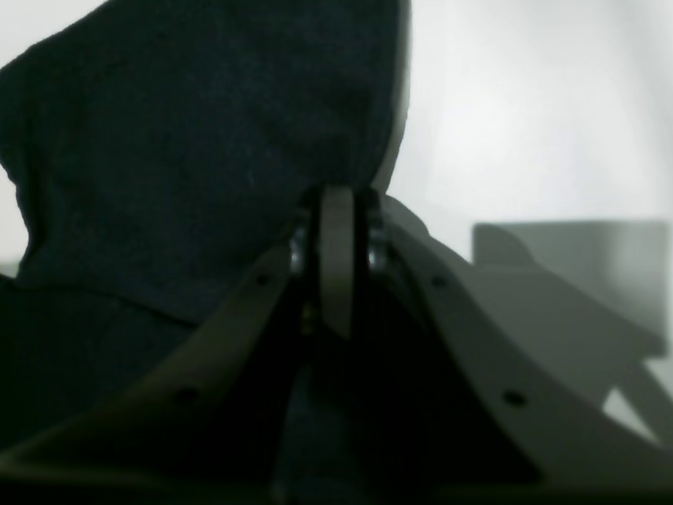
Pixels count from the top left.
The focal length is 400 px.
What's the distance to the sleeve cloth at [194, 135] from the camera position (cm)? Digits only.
15.1
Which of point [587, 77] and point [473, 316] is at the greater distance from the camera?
point [587, 77]
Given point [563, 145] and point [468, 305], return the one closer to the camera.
point [468, 305]
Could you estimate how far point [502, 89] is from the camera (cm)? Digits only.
11.3
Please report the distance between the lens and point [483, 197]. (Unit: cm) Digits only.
11.8
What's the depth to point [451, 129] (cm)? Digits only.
12.0
